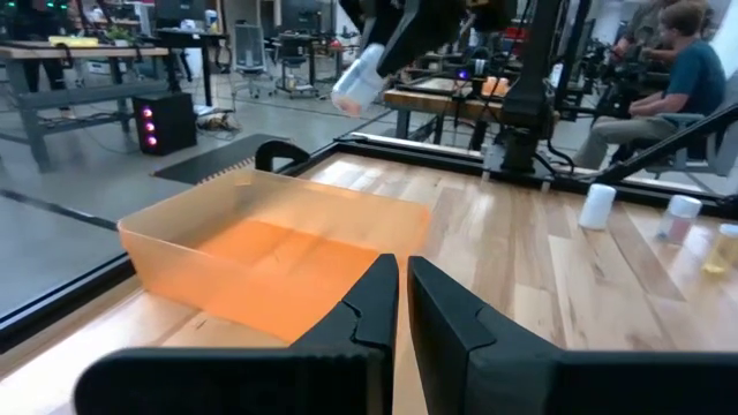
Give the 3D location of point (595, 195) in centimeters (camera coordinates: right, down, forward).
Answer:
(31.7, -2.1, 52.5)

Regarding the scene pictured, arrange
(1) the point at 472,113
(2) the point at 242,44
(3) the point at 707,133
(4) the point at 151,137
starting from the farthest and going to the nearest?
(2) the point at 242,44, (4) the point at 151,137, (1) the point at 472,113, (3) the point at 707,133

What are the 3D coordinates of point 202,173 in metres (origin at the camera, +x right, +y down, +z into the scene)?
(-1.399, -0.306, 3.075)

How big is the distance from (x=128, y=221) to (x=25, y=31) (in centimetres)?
363.0

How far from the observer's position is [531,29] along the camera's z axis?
603 mm

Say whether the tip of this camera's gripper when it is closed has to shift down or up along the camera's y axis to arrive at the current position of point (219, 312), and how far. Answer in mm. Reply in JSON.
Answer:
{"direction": "down", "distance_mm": 71}

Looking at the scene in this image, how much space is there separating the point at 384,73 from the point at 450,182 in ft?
1.268

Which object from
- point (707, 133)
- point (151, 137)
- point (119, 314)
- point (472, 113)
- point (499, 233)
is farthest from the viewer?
point (151, 137)

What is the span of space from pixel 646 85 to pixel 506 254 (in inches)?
49.88

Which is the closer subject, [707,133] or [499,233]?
[499,233]

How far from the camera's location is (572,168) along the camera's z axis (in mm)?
694

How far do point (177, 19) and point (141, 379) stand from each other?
4.216 m

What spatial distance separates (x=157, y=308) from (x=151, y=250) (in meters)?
0.055

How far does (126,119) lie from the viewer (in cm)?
357.5

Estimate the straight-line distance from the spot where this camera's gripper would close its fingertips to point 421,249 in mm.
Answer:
355

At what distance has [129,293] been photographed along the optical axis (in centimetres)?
34.7

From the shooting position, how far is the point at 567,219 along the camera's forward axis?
22.44 inches

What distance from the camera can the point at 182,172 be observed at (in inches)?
120.89

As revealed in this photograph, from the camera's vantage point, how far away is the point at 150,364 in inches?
1.38

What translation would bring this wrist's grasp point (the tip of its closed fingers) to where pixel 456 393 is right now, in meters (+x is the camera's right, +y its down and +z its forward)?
(0.004, 0.012, -0.047)

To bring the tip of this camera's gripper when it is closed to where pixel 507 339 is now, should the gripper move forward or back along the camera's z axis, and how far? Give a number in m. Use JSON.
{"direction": "back", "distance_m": 0.049}

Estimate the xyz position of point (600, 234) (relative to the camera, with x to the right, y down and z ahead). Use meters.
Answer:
(0.325, 0.034, 0.528)

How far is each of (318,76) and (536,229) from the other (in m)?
5.123

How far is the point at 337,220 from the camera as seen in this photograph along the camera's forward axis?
1.505 ft

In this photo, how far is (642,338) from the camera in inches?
13.43

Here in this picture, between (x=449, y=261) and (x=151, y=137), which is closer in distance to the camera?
(x=449, y=261)

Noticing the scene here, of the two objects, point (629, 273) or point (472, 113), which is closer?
point (629, 273)
